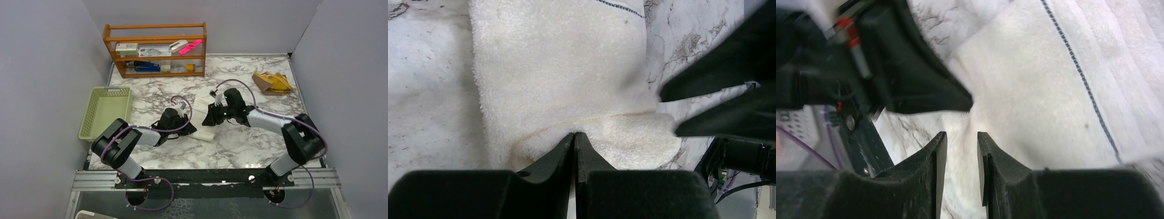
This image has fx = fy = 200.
| hand lateral shift for the white towel located at 562,68 | Left: 0.8 centimeters |
| forward reach from fingertips to the white towel located at 562,68 | 3.1 centimeters |
